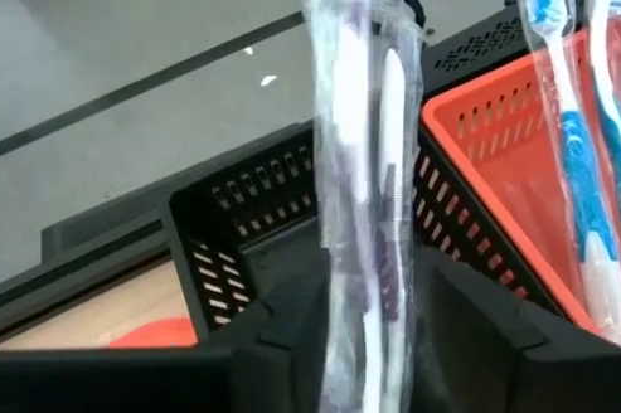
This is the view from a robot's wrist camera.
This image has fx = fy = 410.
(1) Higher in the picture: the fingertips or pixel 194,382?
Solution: the fingertips
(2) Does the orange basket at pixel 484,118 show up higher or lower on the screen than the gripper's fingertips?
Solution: higher
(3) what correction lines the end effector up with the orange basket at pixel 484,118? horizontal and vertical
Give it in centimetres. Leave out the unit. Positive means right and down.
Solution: (6, -2)
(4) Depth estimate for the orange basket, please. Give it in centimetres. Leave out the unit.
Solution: 18
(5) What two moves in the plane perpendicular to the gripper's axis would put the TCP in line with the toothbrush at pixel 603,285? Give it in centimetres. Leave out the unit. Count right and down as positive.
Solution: (9, 3)
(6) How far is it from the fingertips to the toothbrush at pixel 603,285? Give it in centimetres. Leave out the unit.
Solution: 10
